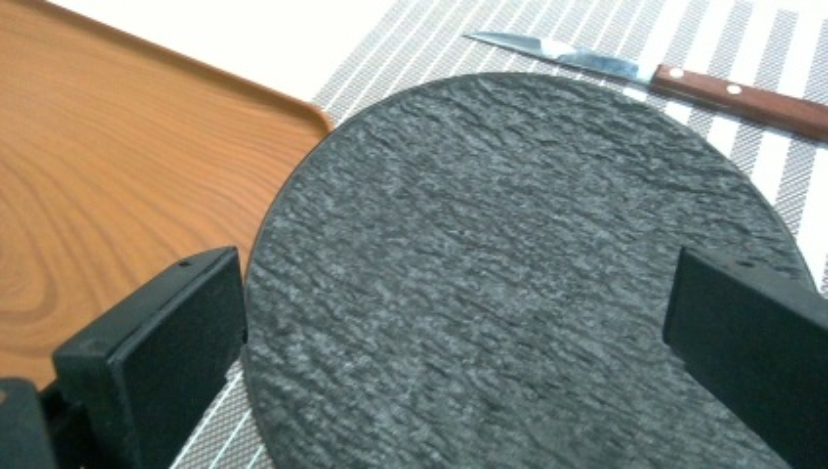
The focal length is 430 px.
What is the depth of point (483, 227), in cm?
18.0
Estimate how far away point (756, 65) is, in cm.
22.5
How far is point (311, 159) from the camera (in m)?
0.190
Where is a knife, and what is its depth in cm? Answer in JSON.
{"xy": [684, 83], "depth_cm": 21.1}
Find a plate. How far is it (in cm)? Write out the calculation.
Location: (518, 255)
Endpoints: (248, 270), (807, 270)
Span in pixels = 807 - 248 = 559 px
Real span ≈ 20.4 cm
Depth = focal length * real span / span in pixels = 430 * 20.4 / 559 = 15.7 cm
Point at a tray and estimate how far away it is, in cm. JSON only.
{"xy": [118, 167], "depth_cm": 22.5}
